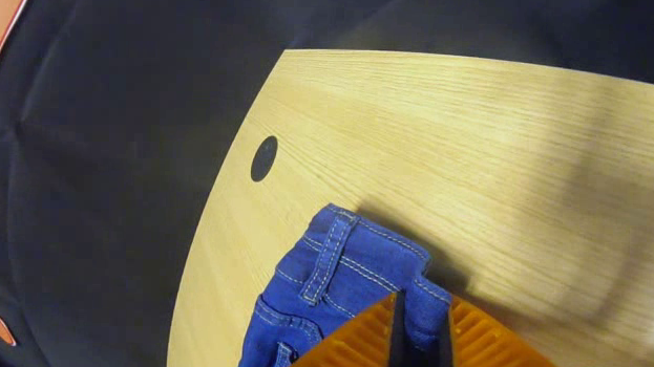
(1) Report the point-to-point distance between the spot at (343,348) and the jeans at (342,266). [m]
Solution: 0.066m.
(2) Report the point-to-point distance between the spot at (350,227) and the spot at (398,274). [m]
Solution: 0.036m.
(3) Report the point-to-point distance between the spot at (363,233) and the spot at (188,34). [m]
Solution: 0.389m.
